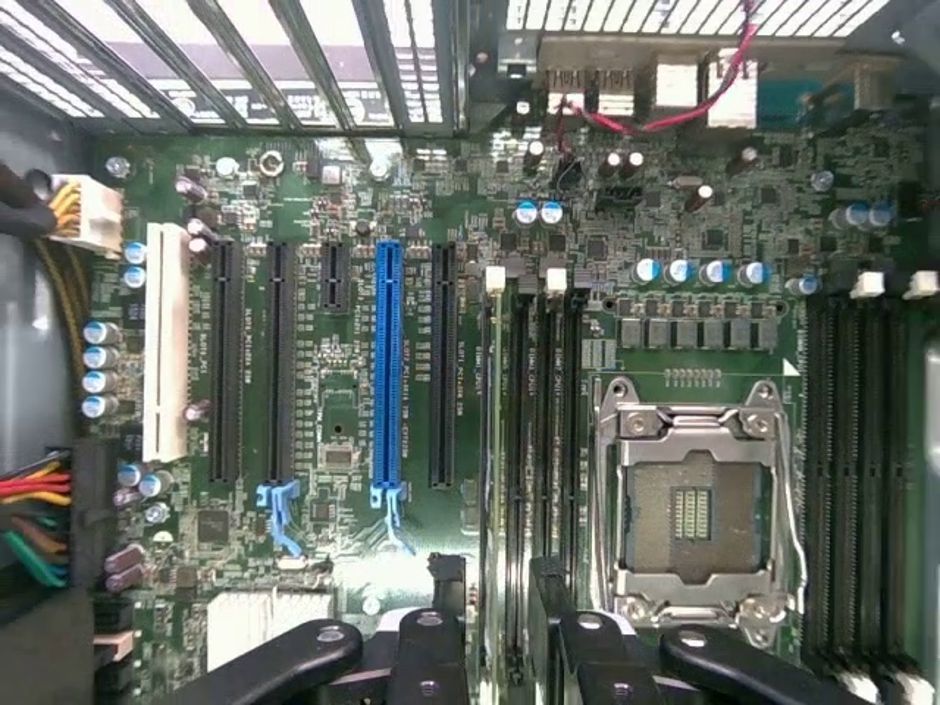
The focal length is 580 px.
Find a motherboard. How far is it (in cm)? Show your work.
Location: (497, 351)
Edges: (92, 422), (909, 396)
Apparent span = √((909 − 92)² + (422 − 396)²) = 817 px
Real span ≈ 31.4 cm
Distance = focal length × real span ÷ apparent span = 580 × 31.4 ÷ 817 = 22.3 cm
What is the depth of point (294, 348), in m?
0.220
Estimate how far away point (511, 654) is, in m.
0.217
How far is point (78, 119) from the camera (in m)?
0.209
